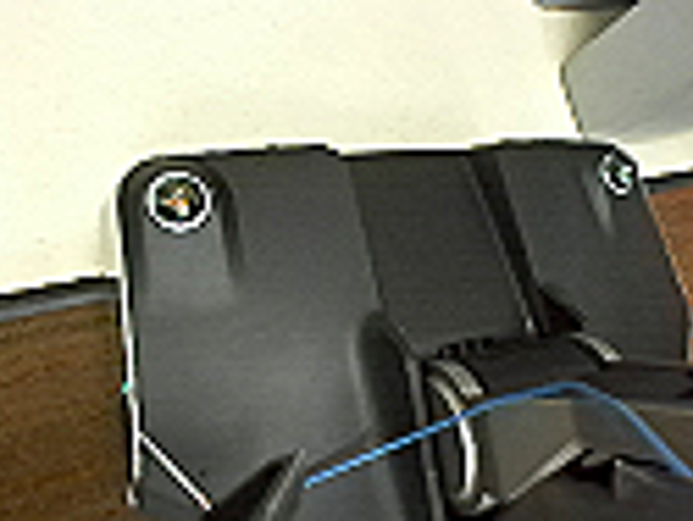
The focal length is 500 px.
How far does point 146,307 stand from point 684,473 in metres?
0.388

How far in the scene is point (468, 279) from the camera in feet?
1.822

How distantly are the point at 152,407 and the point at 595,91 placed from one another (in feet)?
2.880

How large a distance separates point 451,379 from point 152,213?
290 millimetres

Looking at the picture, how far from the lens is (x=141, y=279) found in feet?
1.424

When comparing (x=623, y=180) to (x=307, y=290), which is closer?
(x=307, y=290)

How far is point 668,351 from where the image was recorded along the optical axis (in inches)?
22.86

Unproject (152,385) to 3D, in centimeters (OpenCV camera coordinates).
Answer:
(-15.6, 10.1, 41.7)

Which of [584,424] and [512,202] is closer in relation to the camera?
[584,424]

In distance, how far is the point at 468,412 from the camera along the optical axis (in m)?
0.349

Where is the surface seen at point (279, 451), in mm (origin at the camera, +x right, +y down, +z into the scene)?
(-54, 158, 418)

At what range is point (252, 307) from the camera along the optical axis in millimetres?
454

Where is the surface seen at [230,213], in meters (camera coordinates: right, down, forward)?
(-0.107, -0.044, 0.471)

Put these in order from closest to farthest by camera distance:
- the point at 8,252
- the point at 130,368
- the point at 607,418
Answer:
the point at 607,418, the point at 130,368, the point at 8,252

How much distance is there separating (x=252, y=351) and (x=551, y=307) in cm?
32.8

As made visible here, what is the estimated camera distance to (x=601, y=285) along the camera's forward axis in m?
0.577

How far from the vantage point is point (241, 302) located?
45.3 cm

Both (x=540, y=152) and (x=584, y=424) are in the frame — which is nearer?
(x=584, y=424)

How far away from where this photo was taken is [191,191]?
0.452 meters

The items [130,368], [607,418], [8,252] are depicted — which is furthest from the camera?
[8,252]

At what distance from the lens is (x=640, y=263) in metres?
0.610

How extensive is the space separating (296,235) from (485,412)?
234mm

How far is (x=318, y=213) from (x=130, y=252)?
0.560ft
